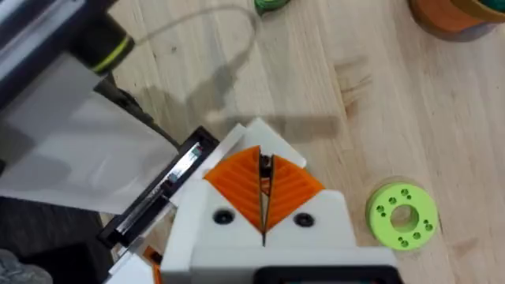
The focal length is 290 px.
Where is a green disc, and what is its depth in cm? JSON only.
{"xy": [404, 237], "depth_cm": 37.8}
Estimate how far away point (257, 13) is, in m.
0.382
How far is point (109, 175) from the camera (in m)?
0.156
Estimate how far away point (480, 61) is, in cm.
38.9
